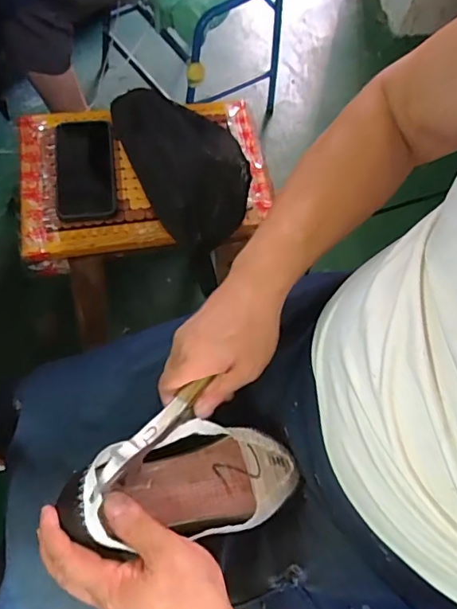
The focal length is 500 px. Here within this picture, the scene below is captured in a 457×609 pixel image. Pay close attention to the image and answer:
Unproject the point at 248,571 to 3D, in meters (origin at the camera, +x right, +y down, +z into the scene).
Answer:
(0.017, 0.223, 0.429)

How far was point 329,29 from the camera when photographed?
1630mm

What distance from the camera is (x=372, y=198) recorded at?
438 millimetres

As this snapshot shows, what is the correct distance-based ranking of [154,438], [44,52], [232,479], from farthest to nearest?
[44,52]
[232,479]
[154,438]

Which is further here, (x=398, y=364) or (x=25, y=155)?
(x=25, y=155)

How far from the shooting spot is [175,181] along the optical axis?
0.635 metres

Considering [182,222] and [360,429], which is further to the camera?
[182,222]

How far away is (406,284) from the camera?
35.3 centimetres

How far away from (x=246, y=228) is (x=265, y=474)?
0.352 metres

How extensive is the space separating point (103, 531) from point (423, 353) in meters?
0.250

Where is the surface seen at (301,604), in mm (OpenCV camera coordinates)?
(58, 240, 411)

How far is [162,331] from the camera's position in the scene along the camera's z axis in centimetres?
54.6

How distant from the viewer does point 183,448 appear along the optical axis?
42.6 centimetres

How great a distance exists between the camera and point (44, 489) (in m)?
0.526

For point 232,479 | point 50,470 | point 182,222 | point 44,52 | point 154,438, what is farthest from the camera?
point 44,52

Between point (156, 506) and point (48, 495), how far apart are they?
0.191 m

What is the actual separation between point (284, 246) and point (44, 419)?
1.055 ft

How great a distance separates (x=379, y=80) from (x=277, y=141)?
3.099ft

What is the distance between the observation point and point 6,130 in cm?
129.5

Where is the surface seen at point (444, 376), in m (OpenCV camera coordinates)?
(0.134, 0.044, 0.313)

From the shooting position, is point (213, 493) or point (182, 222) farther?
point (182, 222)

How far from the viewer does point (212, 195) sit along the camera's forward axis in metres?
0.651

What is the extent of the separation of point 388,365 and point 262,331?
0.105 m
